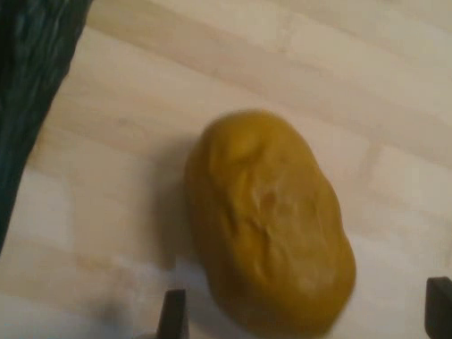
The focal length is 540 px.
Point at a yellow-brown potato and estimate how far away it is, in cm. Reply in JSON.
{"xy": [272, 244], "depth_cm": 19.9}
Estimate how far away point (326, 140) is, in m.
0.270
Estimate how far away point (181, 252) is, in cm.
24.8
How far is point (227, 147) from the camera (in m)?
0.209
